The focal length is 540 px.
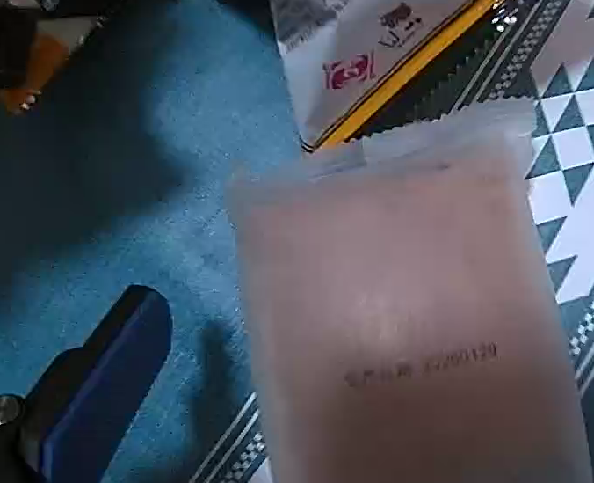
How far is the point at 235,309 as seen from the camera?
0.142 m

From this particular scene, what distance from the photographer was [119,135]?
16.1 cm

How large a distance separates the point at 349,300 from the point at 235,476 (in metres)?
0.065

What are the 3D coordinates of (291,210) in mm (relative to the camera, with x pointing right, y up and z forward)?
(-1, 6, 115)

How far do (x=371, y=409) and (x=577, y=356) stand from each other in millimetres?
57

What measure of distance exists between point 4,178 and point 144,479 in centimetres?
10.9

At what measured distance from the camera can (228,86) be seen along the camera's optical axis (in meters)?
0.155

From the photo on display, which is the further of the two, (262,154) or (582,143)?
(262,154)

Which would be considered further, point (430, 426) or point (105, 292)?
point (105, 292)

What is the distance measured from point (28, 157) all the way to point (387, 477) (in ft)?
0.489

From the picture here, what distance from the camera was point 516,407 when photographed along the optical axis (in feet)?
0.302

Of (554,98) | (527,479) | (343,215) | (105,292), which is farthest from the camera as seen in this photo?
(105,292)

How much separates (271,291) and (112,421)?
4.2cm

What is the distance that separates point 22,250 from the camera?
163mm

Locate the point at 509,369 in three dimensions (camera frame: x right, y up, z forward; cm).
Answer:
(3.8, -2.5, 9.3)

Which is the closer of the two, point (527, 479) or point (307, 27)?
point (527, 479)

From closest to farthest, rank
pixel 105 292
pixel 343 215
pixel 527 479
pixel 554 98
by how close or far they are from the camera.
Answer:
pixel 527 479
pixel 343 215
pixel 554 98
pixel 105 292

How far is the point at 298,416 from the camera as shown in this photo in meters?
0.103

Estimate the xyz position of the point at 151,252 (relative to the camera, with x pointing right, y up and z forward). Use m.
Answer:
(-0.042, -0.004, 0.151)

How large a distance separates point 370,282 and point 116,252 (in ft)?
0.275

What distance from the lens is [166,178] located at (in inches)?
6.06

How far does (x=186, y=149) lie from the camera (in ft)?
0.506

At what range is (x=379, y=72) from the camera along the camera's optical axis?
0.113 meters
